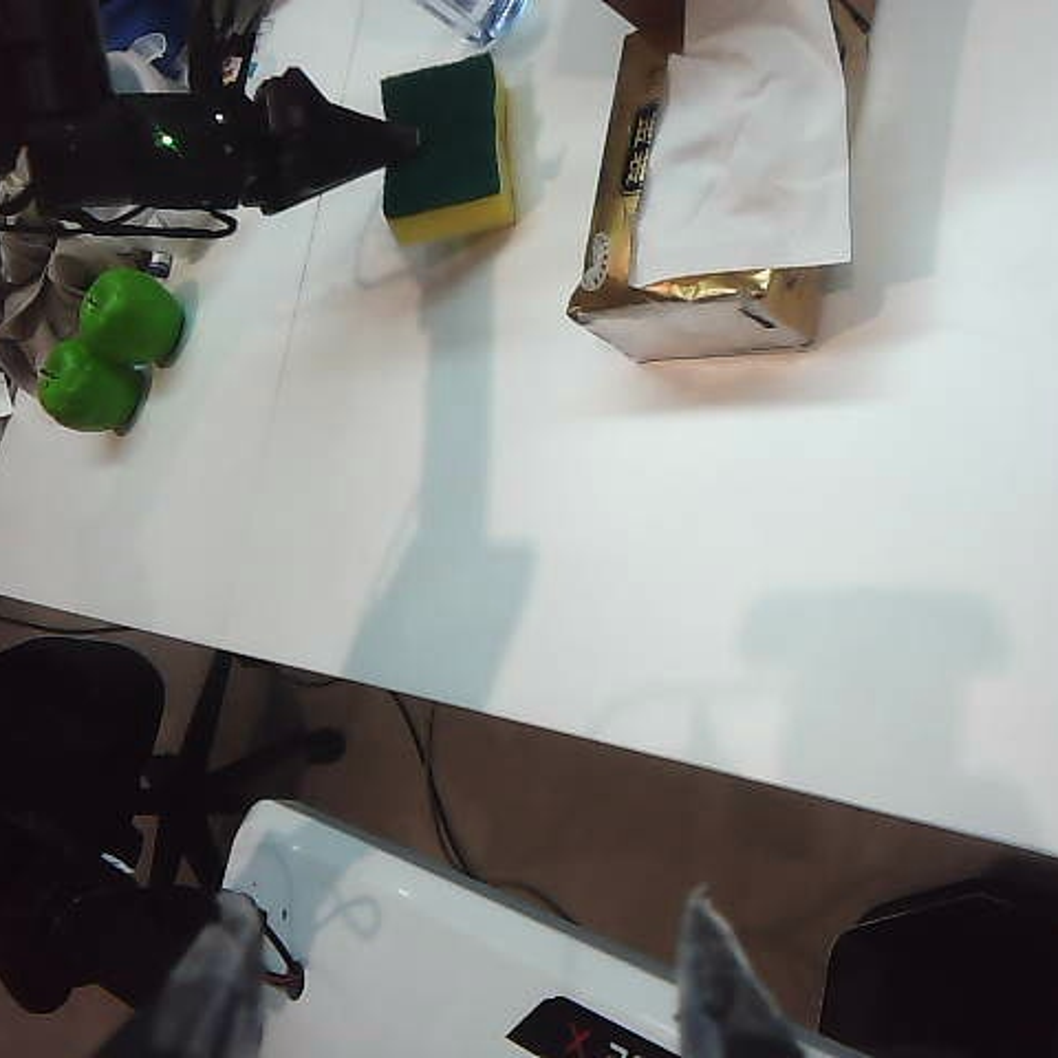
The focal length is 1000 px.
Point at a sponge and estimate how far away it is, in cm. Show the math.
Position in the image: (448, 192)
Edges: (438, 66), (451, 237)
Size in pixels = sqrt((451 - 438)**2 + (237 - 66)**2) = 171 px
Real size ~ 10.5 cm
Depth = focal length * real size / size in pixels = 1000 * 10.5 / 171 = 61.4 cm
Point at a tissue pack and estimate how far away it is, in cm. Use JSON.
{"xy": [721, 314], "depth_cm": 39.9}
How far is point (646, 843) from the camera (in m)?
1.36
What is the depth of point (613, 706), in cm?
44.6
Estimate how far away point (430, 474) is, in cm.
58.1
